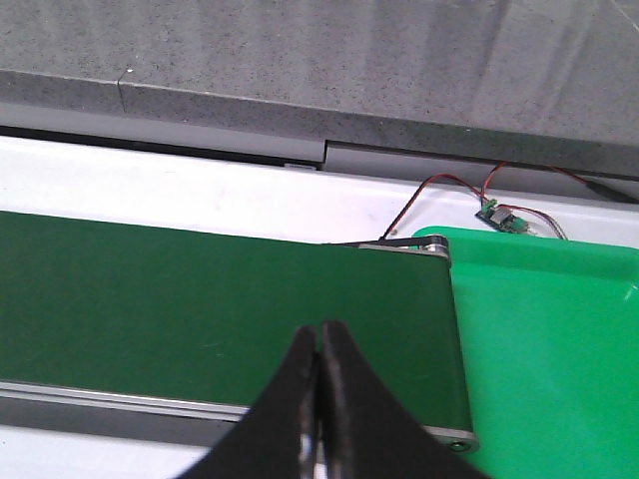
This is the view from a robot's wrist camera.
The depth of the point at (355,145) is 574 mm.
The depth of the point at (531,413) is 388 mm.
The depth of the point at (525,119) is 541 mm.
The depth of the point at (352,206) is 556 mm.
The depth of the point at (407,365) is 342 mm.
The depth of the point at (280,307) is 367 mm.
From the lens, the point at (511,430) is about 377 mm away.
